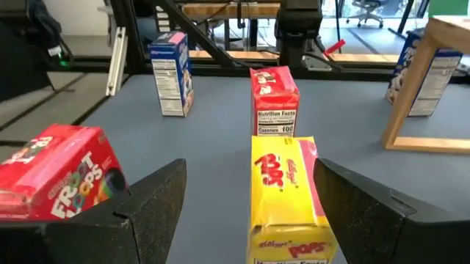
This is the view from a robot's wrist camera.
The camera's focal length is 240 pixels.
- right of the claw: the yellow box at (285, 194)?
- yes
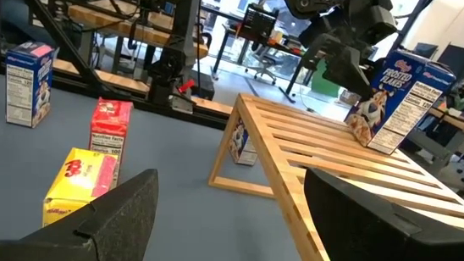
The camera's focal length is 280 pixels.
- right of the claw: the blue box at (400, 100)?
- yes
